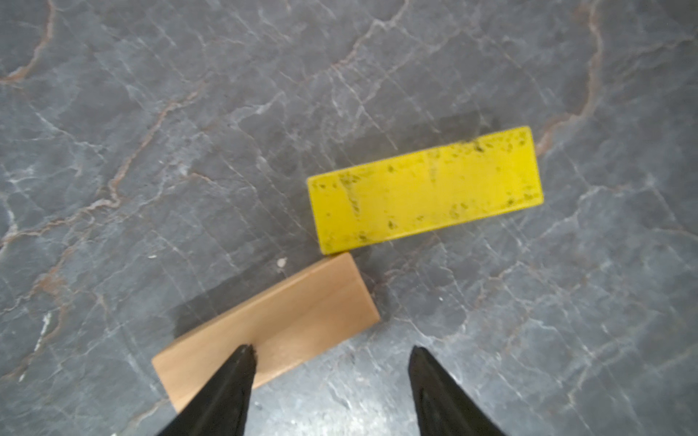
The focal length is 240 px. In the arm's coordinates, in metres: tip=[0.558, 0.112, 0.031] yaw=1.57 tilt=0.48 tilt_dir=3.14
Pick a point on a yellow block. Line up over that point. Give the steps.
Yellow block: at (427, 189)
Spot straight below the gripper: (337, 355)
Gap right in the picture ≈ 0.035 m
Gap up in the picture ≈ 0.061 m
Picture right, in the arm's axes = (cos(yaw), sin(yaw)) = (cos(1.57), sin(1.57)) = (0.001, 1.000)
Picture up, in the arm's axes = (-sin(yaw), cos(yaw)) = (-1.000, 0.001)
Move = gap right × picture right + gap up × picture up = 0.035 × (0.001, 1.000) + 0.061 × (-1.000, 0.001) = (-0.061, 0.035) m
Goal = tip + move = (0.558, 0.112) + (-0.061, 0.035) = (0.497, 0.147) m
Length of the move = √((-0.061)² + 0.035²) = 0.070 m
Lined up already (within 0.02 m)? 0.070 ≥ 0.02, so no
